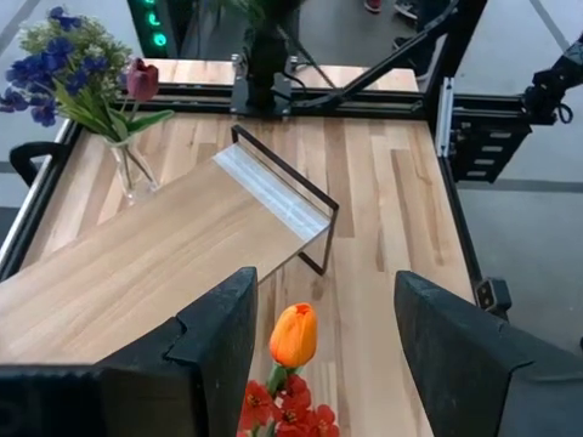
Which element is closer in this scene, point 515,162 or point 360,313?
point 360,313

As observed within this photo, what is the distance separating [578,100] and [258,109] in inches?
94.60

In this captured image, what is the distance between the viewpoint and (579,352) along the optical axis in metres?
1.440

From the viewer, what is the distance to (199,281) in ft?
1.509

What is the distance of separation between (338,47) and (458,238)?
84.15 inches

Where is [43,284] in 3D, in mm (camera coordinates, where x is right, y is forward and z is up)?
(-285, 449, -76)

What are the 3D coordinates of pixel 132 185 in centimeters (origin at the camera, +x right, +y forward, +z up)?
(-27.9, 69.4, 5.9)

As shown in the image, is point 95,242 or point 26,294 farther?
point 95,242

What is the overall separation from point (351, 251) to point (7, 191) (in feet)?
5.731

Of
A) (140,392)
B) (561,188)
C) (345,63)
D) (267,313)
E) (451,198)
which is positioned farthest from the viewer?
(345,63)

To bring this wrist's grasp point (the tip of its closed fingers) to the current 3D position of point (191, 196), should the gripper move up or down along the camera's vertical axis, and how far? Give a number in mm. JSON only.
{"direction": "up", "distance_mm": 50}

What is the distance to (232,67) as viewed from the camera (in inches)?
36.64

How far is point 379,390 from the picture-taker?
536 millimetres

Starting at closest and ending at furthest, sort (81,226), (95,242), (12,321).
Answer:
(12,321) < (95,242) < (81,226)

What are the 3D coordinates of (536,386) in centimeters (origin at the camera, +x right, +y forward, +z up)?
(3.4, 5.4, -2.3)

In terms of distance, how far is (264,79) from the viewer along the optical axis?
788mm

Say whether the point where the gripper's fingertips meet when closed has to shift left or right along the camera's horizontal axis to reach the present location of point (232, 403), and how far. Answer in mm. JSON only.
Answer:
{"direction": "left", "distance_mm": 24}

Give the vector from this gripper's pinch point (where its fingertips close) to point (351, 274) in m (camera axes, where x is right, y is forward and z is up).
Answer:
(0.086, 0.528, -0.072)

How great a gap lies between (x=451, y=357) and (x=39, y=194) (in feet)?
2.551

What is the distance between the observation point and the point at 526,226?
1.767 m

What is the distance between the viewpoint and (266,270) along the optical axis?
47.2 cm

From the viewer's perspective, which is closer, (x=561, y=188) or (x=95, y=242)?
(x=95, y=242)

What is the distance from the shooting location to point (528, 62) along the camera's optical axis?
2.496 m

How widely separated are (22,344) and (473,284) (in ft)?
2.038

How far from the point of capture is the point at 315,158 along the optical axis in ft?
2.562

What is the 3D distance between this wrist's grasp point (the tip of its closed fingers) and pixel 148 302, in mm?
382

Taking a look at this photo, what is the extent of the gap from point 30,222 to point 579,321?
5.990ft
